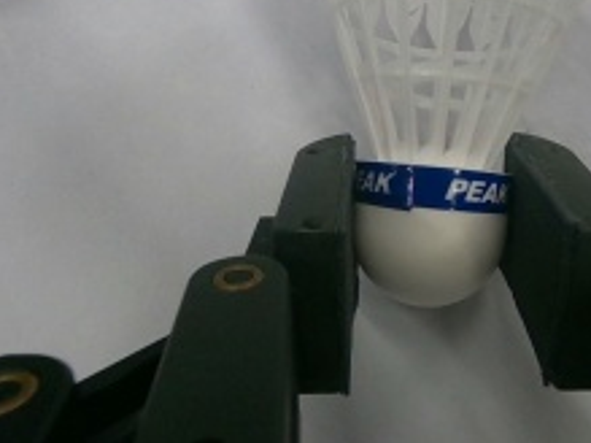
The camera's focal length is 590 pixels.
Input: Need depth of the white shuttlecock at pixel (452, 49) from the camera. Report lengths in inches. Just the number.
Output: 3.0
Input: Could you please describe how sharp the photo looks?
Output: Slightly soft and grainy
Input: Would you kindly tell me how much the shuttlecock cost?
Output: I'm sorry, but the photo doesn't show what the shuttlecock cost.
Input: how about the surface at (333, 244), is it farther than 7 inches from the camera
Return a boolean.
Output: false
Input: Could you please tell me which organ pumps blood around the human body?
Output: The heart pumps blood around the human body.
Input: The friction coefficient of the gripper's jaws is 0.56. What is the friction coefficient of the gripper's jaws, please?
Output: 0.56
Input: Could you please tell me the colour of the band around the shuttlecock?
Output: Dark blue
Input: Depth estimate for the surface at (284, 166), please. Report lengths in inches. Just the number.
Output: 4.9
Input: For this image, determine the depth of the surface at (327, 368). Report lengths in inches. Just the number.
Output: 3.1
